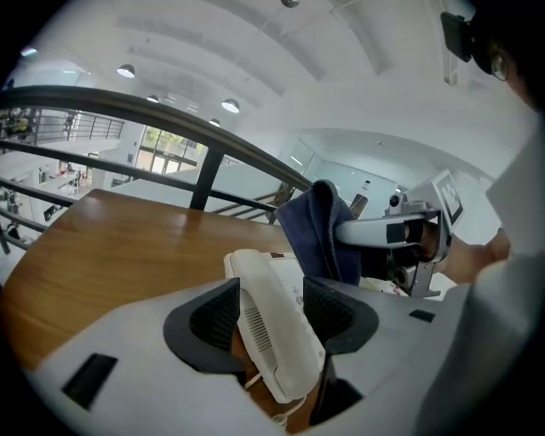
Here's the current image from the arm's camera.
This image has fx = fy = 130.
camera-to-spot at (x=324, y=116) distance (meters) ... 2.4
straight-line distance the spot at (x=307, y=174) to the white handset at (x=274, y=336) (meters) ... 5.5
the spot at (x=239, y=120) depth value (meters) ... 5.1
the white handset at (x=274, y=336) camera range (meters) ... 0.1
the spot at (x=184, y=228) depth (meters) ... 0.3
the spot at (x=370, y=202) distance from the spot at (x=235, y=138) (meters) ... 4.6
the spot at (x=307, y=174) camera depth (meters) ... 5.1
direct distance the spot at (x=169, y=232)–the spot at (x=324, y=116) (meters) ... 3.5
